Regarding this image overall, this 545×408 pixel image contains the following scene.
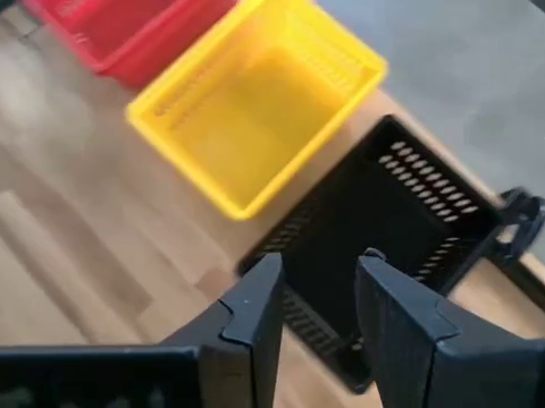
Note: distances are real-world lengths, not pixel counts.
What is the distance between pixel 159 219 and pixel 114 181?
0.252ft

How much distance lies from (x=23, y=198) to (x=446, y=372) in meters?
0.533

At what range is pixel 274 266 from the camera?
94 millimetres

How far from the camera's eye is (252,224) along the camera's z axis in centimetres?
45.7

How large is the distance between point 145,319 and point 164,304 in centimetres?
2.7

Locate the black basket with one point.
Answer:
(394, 227)

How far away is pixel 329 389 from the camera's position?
0.420 meters

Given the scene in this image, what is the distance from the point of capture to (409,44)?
136.7cm

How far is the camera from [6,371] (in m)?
0.035

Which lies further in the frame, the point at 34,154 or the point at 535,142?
the point at 535,142

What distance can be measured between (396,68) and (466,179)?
48.83 inches

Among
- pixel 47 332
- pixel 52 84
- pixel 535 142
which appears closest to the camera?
pixel 47 332

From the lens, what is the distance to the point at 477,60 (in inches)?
53.15

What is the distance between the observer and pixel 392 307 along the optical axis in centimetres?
7.7

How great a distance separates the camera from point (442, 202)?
0.286m

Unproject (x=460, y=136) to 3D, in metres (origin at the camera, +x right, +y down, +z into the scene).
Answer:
(0.673, -0.242, 1.287)

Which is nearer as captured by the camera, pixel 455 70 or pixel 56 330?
pixel 56 330

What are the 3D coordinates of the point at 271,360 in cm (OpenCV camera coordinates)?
(0.0, 3.4, 8.0)
